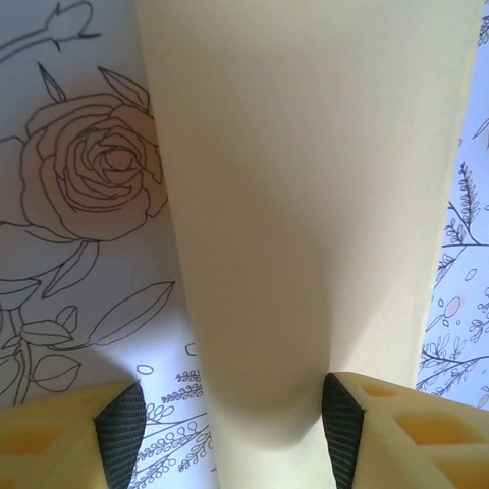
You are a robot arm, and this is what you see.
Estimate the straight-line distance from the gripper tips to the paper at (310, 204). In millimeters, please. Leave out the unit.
48
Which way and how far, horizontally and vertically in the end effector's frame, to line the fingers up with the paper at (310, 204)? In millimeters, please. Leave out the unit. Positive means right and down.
[19, -40]
